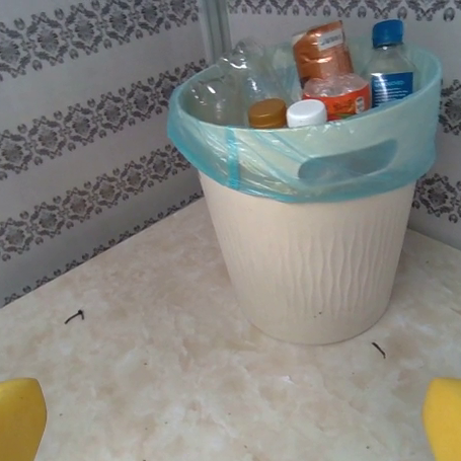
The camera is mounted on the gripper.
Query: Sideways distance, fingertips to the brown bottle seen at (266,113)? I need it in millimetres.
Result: 35 millimetres right
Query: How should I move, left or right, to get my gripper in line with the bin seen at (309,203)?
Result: Right
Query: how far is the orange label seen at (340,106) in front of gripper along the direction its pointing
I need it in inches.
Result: 12.6 inches
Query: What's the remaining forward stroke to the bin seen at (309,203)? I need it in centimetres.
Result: 26.2 centimetres
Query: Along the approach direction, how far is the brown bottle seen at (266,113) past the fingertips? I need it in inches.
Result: 13.7 inches
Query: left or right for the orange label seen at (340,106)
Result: Right
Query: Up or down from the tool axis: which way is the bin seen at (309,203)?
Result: Down
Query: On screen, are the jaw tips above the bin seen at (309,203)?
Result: No
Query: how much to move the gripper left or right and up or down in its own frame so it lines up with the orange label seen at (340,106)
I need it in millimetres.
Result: 102 millimetres right; 29 millimetres up
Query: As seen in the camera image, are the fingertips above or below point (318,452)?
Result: Above
